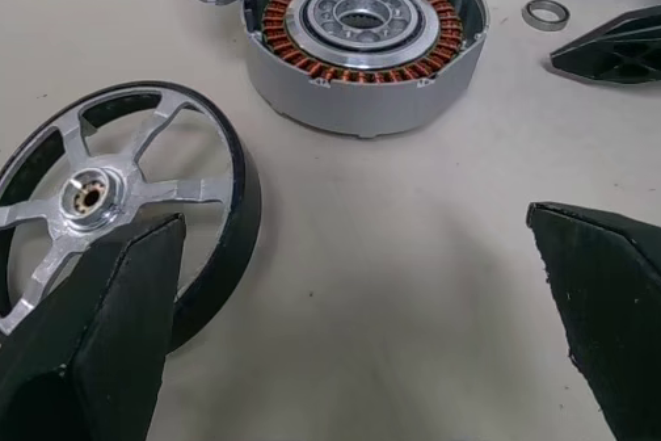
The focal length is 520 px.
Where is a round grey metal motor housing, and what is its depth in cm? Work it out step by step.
Pixel: (367, 109)
Opposite edges: (245, 13), (477, 63)
Size in the image = √((477 - 245)² + (63 - 13)²) = 237 px
Real size ≈ 8.5 cm
Depth = focal length × real size / size in the image = 520 × 8.5 / 237 = 18.6 cm
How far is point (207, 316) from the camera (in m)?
0.124
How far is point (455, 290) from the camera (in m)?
0.148
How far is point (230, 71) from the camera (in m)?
0.203
